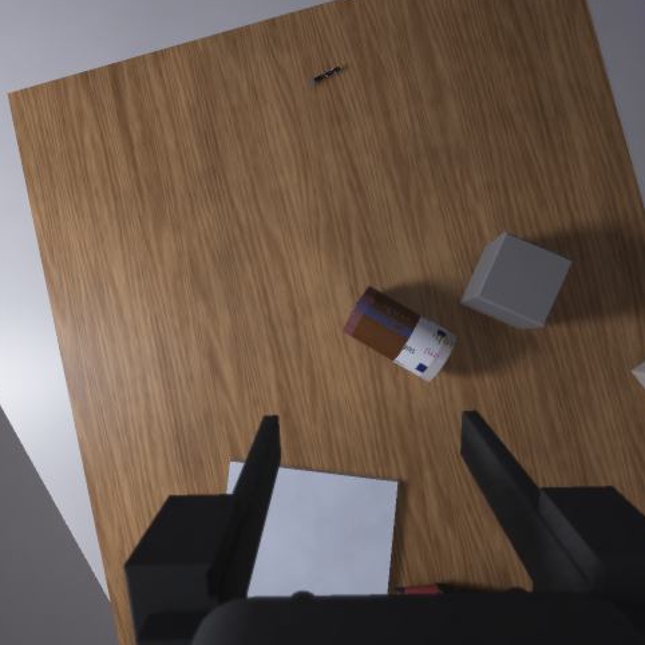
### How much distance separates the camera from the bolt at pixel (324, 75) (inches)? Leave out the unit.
11

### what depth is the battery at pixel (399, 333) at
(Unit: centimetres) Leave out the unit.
24

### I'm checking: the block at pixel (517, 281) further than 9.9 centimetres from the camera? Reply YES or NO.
YES.

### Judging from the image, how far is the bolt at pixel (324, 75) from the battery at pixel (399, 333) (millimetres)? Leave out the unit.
182

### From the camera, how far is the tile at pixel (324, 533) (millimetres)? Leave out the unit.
271

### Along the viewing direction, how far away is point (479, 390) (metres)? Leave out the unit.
0.27

